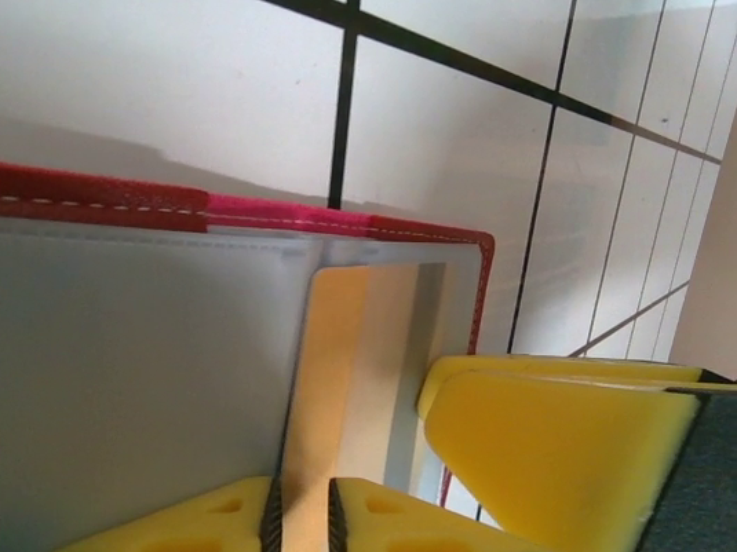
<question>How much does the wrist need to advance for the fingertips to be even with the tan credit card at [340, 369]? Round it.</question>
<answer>Roughly 0.02 m.</answer>
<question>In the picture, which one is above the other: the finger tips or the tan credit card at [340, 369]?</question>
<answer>The tan credit card at [340, 369].</answer>
